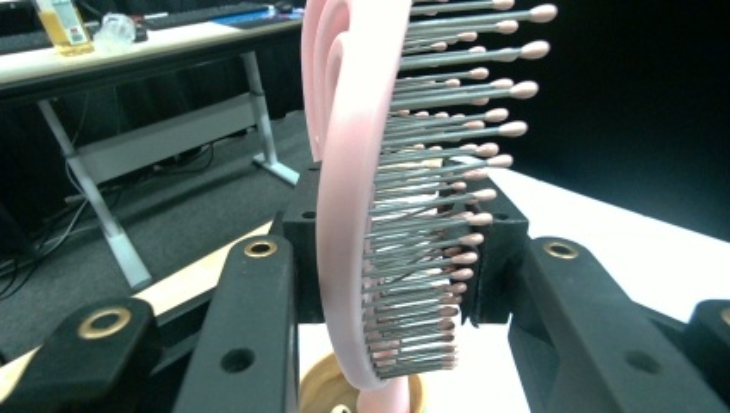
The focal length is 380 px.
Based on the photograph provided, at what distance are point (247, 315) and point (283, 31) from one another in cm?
120.5

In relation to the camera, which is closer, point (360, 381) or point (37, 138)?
point (360, 381)

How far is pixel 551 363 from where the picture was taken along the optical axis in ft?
0.240

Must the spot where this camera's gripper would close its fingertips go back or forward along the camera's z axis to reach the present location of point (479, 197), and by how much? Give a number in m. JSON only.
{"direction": "back", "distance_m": 0.024}

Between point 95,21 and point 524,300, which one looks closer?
point 524,300

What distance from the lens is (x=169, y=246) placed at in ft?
4.761

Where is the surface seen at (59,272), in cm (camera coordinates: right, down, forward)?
(-114.4, 24.6, 138.7)

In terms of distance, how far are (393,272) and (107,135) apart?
1858 millimetres

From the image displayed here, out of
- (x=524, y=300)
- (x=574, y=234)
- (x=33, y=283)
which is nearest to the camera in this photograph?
(x=524, y=300)

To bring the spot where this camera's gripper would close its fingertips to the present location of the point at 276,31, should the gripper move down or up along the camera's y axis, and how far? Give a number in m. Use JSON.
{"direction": "up", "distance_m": 0.517}

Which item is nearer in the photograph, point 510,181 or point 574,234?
point 574,234

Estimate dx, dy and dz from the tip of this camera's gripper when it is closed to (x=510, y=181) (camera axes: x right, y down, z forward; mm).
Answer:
(189, -37, 399)

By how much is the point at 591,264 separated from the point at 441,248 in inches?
1.21

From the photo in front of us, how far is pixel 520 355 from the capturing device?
0.081 metres

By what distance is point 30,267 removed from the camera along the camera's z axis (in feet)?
4.649

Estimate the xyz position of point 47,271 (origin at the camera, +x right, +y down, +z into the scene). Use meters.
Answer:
(-1.197, 0.241, 1.396)

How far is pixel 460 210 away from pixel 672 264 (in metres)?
0.406

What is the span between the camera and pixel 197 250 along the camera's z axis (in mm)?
1427

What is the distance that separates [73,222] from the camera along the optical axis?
1593 mm

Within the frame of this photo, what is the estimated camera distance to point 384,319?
9.2 centimetres

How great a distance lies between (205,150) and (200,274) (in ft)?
5.998

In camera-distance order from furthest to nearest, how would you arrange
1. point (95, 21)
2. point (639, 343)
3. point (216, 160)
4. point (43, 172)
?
point (216, 160) > point (43, 172) > point (95, 21) > point (639, 343)

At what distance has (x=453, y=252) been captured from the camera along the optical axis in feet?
0.293

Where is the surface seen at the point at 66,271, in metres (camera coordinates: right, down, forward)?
(-1.121, 0.241, 1.391)

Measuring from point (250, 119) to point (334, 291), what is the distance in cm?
184.0

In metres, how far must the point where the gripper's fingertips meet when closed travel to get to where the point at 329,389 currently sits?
0.160

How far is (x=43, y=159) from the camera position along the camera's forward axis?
1464 mm
